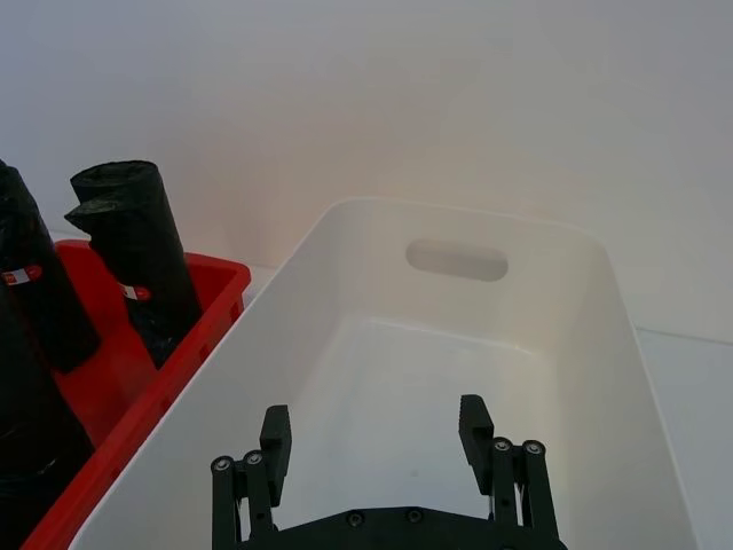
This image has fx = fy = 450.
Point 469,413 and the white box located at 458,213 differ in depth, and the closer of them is point 469,413.
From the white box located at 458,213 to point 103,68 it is 327 mm.
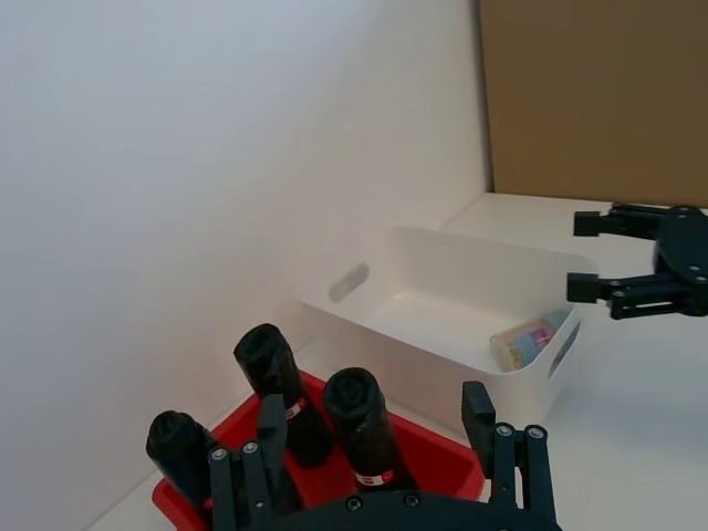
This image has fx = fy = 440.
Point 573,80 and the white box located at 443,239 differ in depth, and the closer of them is the white box located at 443,239.
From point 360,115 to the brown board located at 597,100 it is 395 mm.
